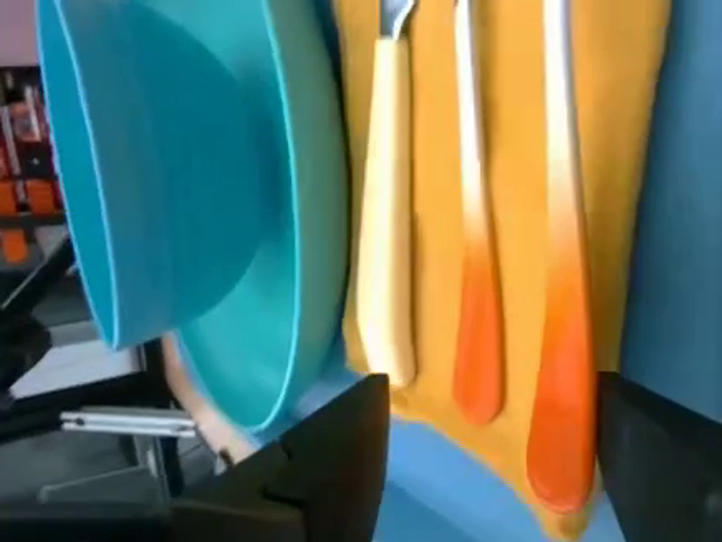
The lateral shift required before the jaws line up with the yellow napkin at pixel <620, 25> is 25 mm to the right.
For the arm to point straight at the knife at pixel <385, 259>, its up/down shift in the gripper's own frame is 8 mm up.
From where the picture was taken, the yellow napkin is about 103 mm away.
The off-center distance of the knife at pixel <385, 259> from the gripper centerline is 27 mm to the left.
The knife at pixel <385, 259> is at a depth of 171 mm.
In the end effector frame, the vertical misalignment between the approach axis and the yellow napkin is 69 mm up.
